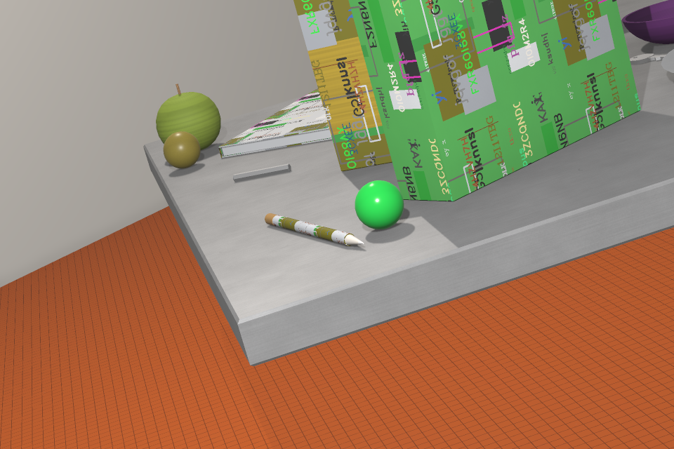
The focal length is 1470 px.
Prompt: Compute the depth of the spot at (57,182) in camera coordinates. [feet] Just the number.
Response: 14.6

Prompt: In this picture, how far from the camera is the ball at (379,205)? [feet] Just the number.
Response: 3.1

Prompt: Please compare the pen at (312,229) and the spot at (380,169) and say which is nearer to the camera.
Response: pen at (312,229)

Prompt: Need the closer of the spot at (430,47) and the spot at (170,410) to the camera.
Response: spot at (430,47)

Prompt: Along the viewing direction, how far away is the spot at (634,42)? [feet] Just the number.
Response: 4.4

